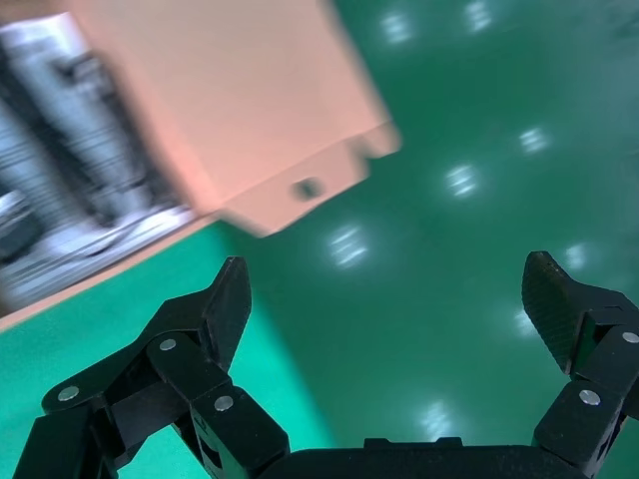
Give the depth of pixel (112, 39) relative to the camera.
37.6cm

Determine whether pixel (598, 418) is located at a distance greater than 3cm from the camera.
Yep

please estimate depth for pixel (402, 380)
54.4cm

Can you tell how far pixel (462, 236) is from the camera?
66.6cm

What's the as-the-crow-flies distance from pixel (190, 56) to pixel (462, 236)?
45.8cm

